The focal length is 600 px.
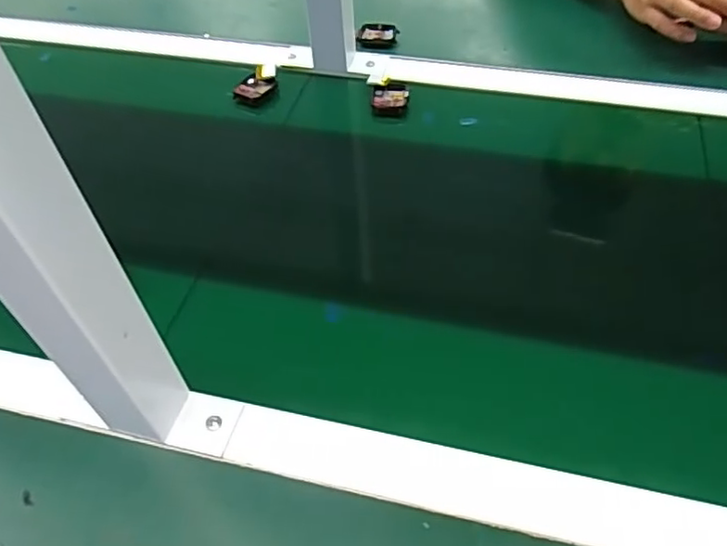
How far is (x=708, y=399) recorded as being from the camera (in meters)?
0.412

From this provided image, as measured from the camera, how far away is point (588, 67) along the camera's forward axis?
0.664 metres

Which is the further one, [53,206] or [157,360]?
[157,360]

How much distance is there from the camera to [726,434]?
0.394 metres

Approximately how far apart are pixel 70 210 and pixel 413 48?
1.679ft

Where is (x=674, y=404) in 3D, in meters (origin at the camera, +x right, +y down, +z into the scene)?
(0.225, 0.095, 0.428)

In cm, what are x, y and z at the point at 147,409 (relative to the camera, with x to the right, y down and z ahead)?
(-12.9, 8.2, 36.2)

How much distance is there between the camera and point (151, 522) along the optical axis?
36.0 cm

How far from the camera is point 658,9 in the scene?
62.6cm

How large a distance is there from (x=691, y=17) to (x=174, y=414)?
611mm

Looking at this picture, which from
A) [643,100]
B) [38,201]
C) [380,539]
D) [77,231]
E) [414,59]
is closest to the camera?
[38,201]

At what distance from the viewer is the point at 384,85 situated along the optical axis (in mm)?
623

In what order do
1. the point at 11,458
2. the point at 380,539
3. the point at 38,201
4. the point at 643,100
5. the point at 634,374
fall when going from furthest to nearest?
the point at 643,100 > the point at 634,374 > the point at 11,458 > the point at 380,539 > the point at 38,201

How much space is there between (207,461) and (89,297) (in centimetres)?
14.1

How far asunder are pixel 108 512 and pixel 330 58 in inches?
18.88

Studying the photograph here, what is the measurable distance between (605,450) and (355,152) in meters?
0.462

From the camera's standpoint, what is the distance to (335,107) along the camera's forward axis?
680 mm

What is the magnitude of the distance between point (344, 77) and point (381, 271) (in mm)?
369

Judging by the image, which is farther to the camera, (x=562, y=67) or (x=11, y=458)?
(x=562, y=67)

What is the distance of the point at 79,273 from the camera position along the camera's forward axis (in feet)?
0.931

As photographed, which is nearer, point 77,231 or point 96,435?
point 77,231

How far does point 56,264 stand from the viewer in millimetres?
267

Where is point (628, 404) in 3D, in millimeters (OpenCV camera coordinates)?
(201, 99, 450)
